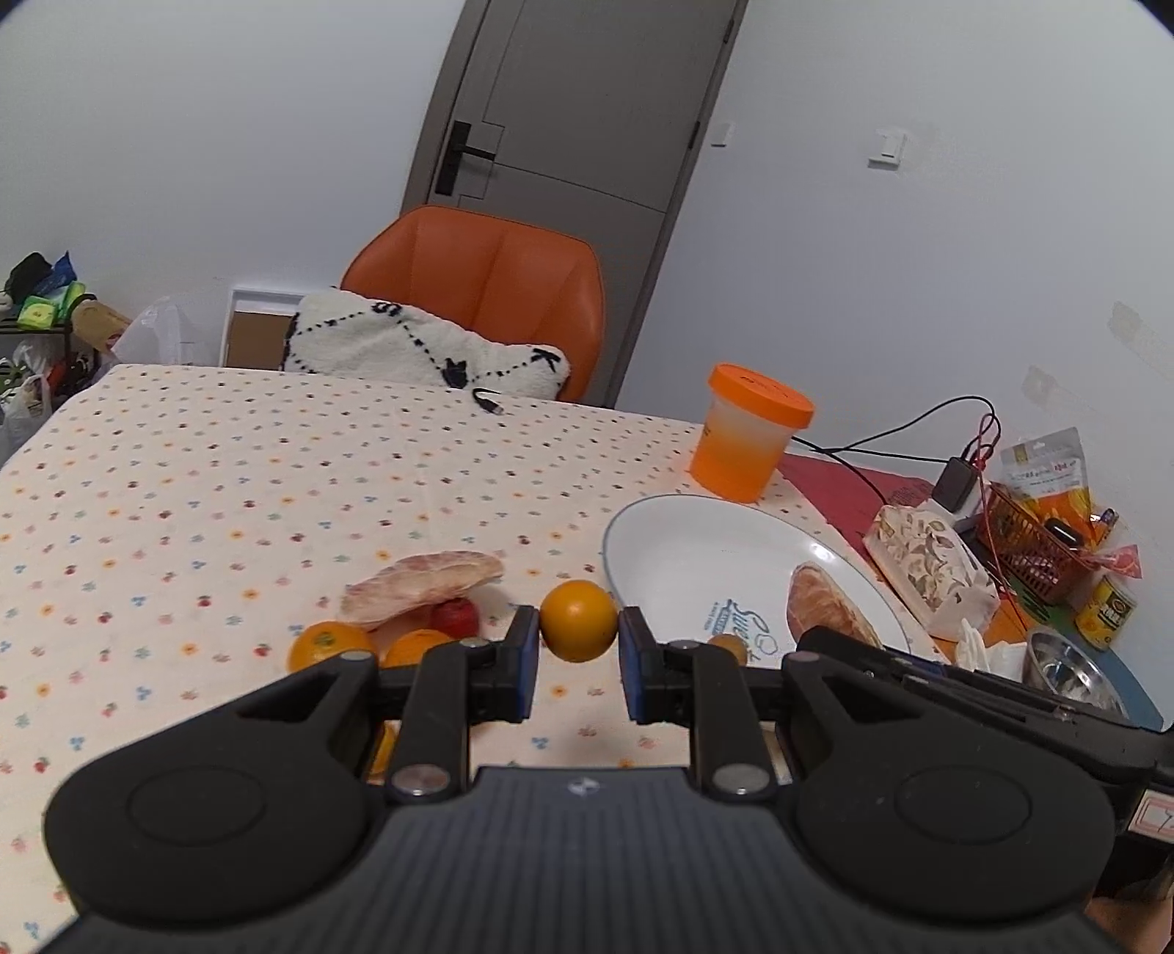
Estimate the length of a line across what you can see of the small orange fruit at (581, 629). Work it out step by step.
Real span ≈ 2.3 cm
Edge pixels: (567, 582), (590, 659)
Span in the image = √((590 − 567)² + (659 − 582)²) = 80 px
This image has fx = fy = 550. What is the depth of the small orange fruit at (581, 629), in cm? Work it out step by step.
Distance from the camera = focal length × real span ÷ span in the image = 550 × 2.3 ÷ 80 = 15.8 cm
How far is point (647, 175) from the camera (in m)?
1.552
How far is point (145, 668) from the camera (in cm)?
16.9
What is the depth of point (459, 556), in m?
0.268
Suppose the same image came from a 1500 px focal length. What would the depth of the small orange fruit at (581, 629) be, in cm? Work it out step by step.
Distance from the camera = focal length × real span ÷ span in the image = 1500 × 2.3 ÷ 80 = 43.1 cm
